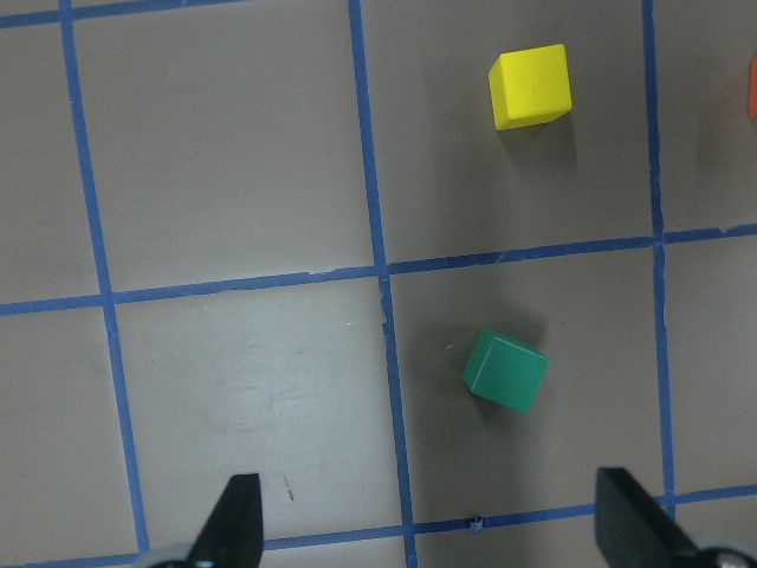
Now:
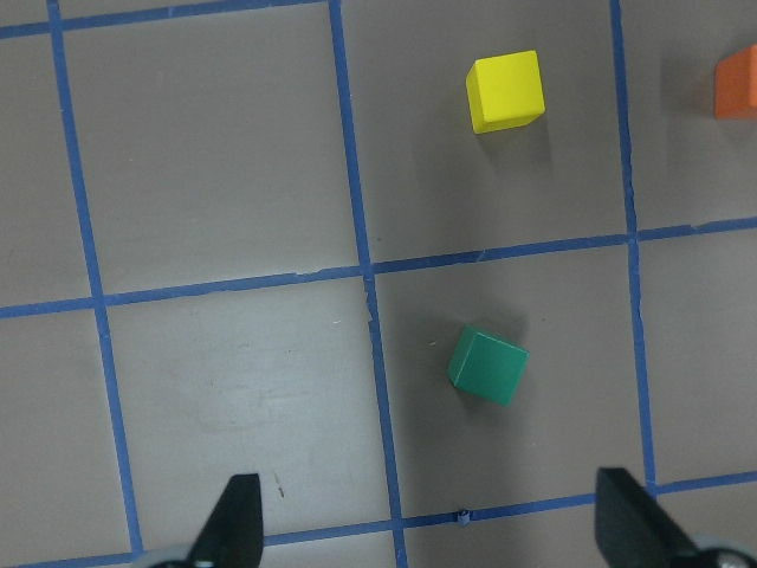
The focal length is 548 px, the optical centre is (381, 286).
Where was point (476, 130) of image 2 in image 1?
[498, 127]
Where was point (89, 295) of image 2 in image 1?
[97, 292]
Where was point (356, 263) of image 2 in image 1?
[371, 263]
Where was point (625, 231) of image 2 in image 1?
[650, 233]
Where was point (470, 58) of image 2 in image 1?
[494, 52]
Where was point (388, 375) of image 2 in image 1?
[402, 379]
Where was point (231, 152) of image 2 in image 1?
[244, 146]
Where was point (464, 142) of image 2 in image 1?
[485, 139]
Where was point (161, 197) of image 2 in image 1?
[171, 192]
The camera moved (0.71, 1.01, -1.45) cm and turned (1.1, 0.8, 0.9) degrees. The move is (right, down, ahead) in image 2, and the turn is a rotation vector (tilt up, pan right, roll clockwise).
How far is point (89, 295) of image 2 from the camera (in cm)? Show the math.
Same point in image 1: (97, 292)
Lens distortion: small
With the camera's turn undone = (97, 292) rotated by (-1.1, -0.8, -0.9) degrees = (87, 307)
Parallax in y = 307 - 295 = 12 px
Pixels from centre = 307 - 286 = 21 px
Depth = (focal length * move down - pixels from centre * move ahead) / parallax = (548 * 1.01 - 21 * (-1.45)) / 12 = (553.48 - (-30.45)) / 12 = 583.93 / 12 = 48.7 cm
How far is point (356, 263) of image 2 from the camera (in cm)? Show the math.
Same point in image 1: (371, 263)
Lens distortion: small
With the camera's turn undone = (371, 263) rotated by (-1.1, -0.8, -0.9) degrees = (363, 274)
Parallax in y = 274 - 263 = 11 px
Pixels from centre = 274 - 286 = -12 px
Depth = (focal length * move down - pixels from centre * move ahead) / parallax = (548 * 1.01 - (-12) * (-1.45)) / 11 = (553.48 - 17.4) / 11 = 536.08 / 11 = 48.7 cm
